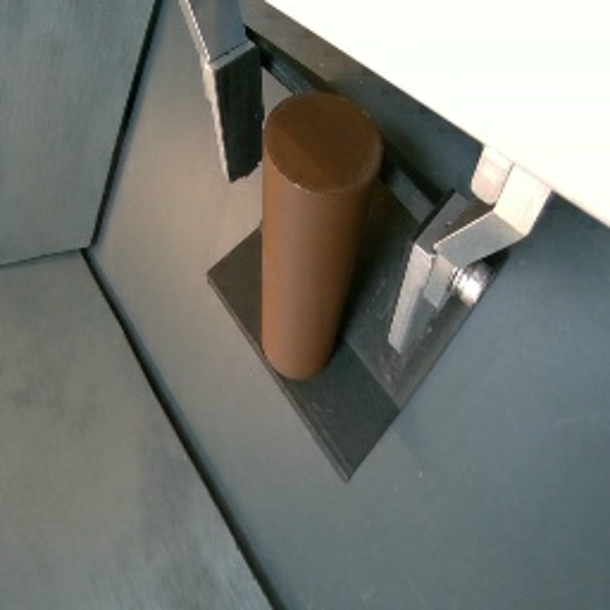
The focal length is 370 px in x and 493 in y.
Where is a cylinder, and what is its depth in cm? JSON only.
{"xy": [322, 156], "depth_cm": 12.1}
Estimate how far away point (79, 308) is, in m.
0.340
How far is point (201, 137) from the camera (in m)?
0.266
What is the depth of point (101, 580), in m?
0.263
